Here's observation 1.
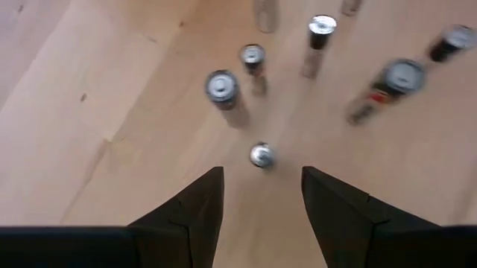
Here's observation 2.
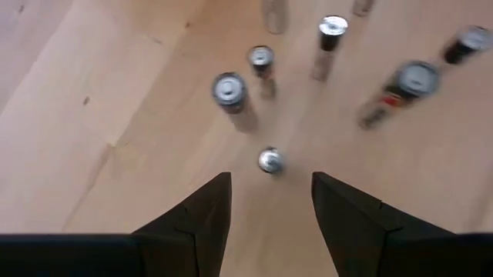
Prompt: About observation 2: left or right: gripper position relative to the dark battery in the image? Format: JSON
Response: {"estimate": "left"}

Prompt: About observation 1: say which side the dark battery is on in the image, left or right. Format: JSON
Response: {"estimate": "right"}

